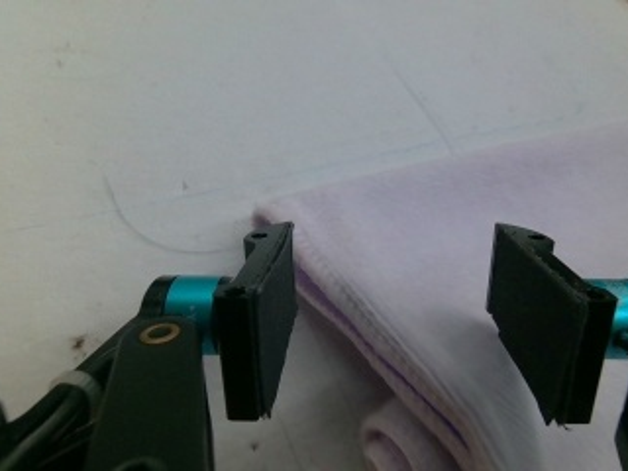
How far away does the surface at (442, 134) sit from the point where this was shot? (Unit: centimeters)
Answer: 20
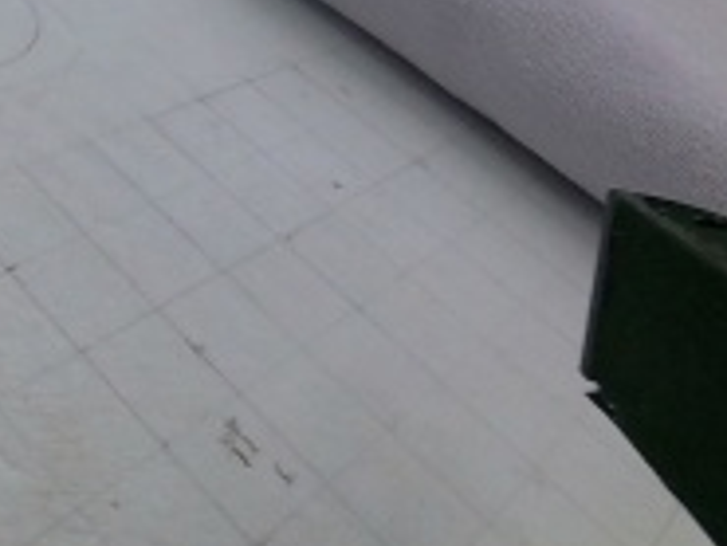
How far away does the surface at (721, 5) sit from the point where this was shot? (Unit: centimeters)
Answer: 31
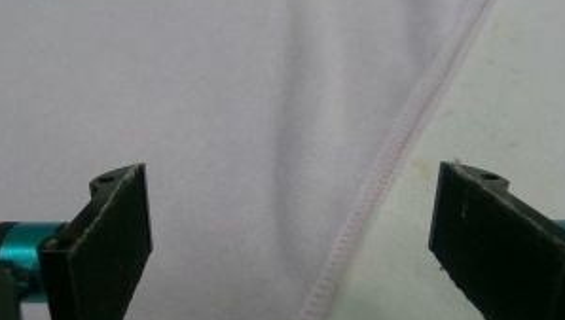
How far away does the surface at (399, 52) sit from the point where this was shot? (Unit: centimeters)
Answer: 21
